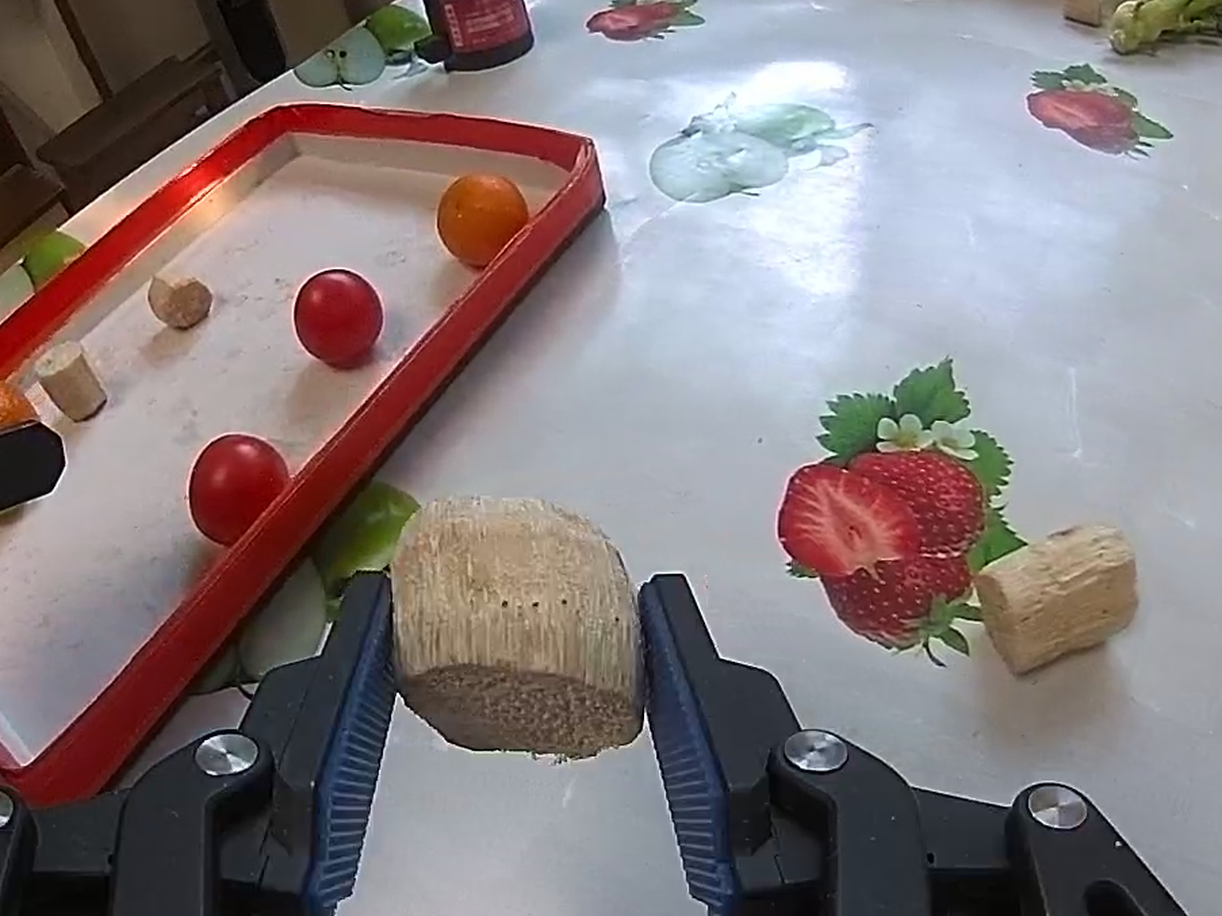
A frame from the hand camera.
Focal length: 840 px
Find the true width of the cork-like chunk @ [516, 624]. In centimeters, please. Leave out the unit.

3.3

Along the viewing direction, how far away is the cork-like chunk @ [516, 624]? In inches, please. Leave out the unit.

4.0

